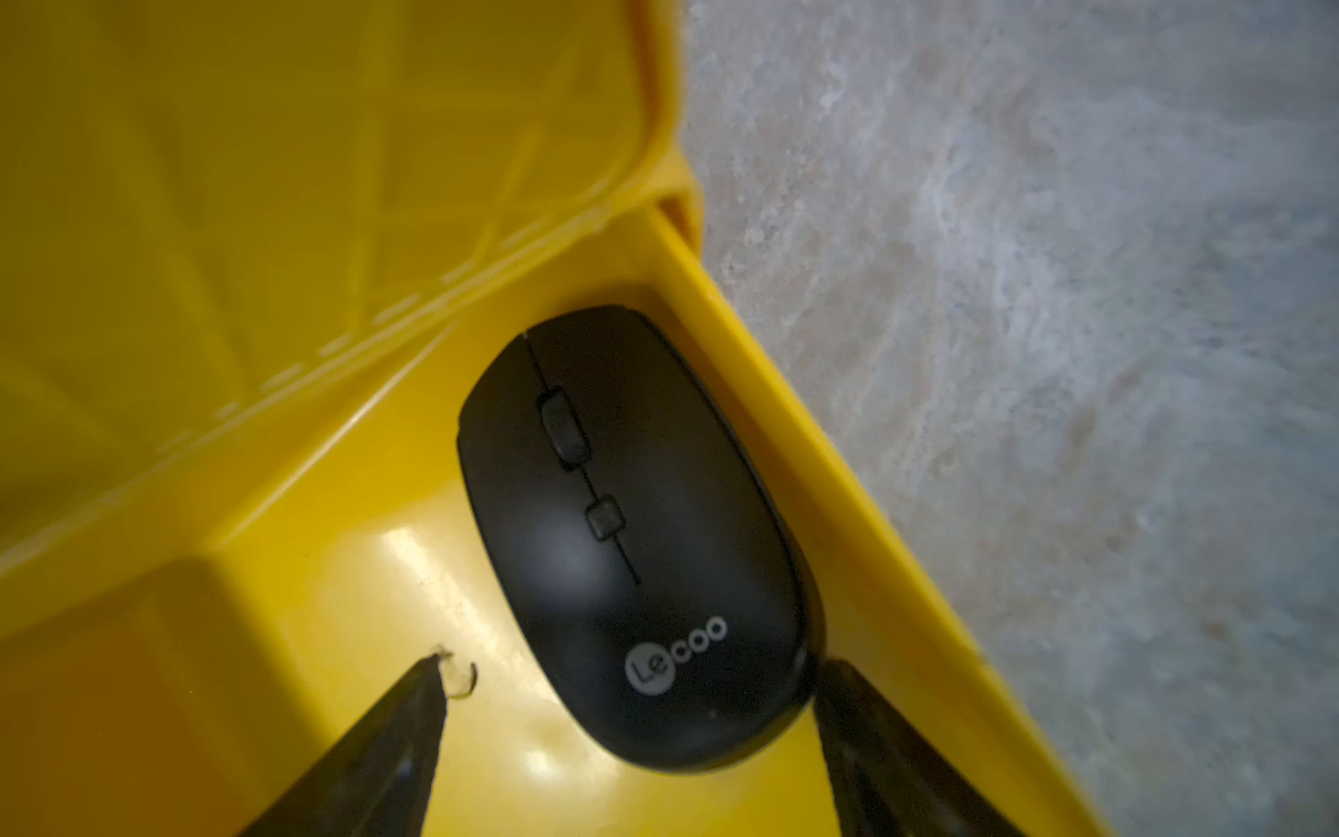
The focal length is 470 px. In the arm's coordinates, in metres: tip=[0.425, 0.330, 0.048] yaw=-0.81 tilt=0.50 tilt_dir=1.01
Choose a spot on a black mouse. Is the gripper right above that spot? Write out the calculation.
Black mouse: pixel (648, 562)
Going straight down, the gripper lands at: (650, 686)
Offset right in the image ≈ -0.001 m
Offset up in the image ≈ 0.024 m
Image right, in the arm's axes = (cos(yaw), sin(yaw)) = (cos(-0.81), sin(-0.81)) = (0.689, -0.724)
Image up, in the arm's axes = (-sin(yaw), cos(yaw)) = (0.724, 0.689)
Move = offset right × image right + offset up × image up = -0.001 × (0.689, -0.724) + 0.024 × (0.724, 0.689) = (0.017, 0.017) m
New position = tip + move = (0.425, 0.330) + (0.017, 0.017) = (0.442, 0.347) m
Length of the move = √(0.017² + 0.017²) = 0.024 m
Lined up (within 0.02 m)? 0.024 ≥ 0.02, so no
